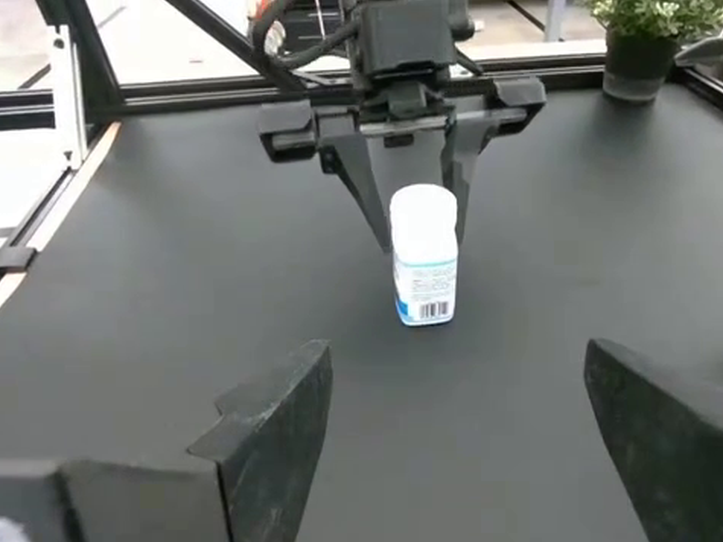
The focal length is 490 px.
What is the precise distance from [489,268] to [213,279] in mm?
208

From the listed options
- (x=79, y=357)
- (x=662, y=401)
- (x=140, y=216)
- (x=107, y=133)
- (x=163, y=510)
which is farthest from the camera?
(x=107, y=133)

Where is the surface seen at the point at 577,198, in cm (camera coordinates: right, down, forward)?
(19.5, -6.5, 42.7)

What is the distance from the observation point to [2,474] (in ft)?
0.118

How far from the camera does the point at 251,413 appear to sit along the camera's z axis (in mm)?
72

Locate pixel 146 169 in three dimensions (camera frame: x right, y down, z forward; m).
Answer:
(-0.214, -0.102, 0.518)

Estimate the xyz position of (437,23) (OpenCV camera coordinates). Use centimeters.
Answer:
(4.1, -13.1, 25.7)

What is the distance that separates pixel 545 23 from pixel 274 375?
3810 millimetres

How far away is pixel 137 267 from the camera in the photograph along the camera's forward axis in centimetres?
40.1

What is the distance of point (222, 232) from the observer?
42.7 cm

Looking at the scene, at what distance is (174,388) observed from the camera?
309mm

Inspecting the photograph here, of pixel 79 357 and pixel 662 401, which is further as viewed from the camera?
pixel 79 357

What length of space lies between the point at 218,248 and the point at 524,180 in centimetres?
28.2

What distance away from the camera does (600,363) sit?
0.094 m

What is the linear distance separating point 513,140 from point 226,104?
34.9cm

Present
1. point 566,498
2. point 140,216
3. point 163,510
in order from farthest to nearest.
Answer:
point 140,216 → point 566,498 → point 163,510

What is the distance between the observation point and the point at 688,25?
46.0 cm

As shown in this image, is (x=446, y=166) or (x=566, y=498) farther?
(x=446, y=166)

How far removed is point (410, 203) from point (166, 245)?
0.228 m

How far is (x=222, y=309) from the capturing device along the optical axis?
1.174 ft

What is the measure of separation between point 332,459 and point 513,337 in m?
0.138

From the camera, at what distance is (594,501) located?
0.764 feet
